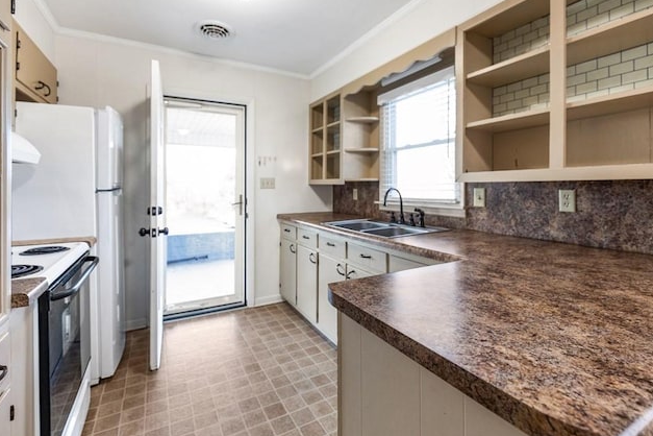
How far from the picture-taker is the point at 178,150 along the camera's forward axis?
219 inches

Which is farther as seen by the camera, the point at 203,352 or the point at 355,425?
the point at 203,352

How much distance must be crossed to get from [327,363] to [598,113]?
6.63 feet

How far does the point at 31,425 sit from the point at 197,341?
1.57 meters

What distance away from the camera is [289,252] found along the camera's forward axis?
129 inches

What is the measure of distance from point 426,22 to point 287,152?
71.6 inches

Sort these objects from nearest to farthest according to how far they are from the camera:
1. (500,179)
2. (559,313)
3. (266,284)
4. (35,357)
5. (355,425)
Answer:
(559,313) < (355,425) < (35,357) < (500,179) < (266,284)

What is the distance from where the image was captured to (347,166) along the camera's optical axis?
297 cm

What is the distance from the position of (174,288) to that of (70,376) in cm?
273

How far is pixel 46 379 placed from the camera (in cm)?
116

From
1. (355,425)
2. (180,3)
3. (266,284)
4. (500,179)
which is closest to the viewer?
(355,425)

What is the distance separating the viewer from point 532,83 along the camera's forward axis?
181cm

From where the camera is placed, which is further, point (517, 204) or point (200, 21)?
point (200, 21)

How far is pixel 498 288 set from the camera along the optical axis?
0.96 metres

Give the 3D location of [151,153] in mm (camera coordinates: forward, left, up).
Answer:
(2117, 1084, 397)

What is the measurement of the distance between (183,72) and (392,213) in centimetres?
220

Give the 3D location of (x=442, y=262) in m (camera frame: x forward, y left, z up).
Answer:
(1.51, -0.51, -0.20)

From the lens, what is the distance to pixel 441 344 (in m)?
0.62

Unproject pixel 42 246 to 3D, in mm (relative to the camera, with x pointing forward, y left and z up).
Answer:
(1741, 1448, -146)

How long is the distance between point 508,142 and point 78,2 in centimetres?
283

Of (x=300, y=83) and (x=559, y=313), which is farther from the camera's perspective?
(x=300, y=83)

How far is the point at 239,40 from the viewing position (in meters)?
2.76

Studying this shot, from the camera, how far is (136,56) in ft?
9.34
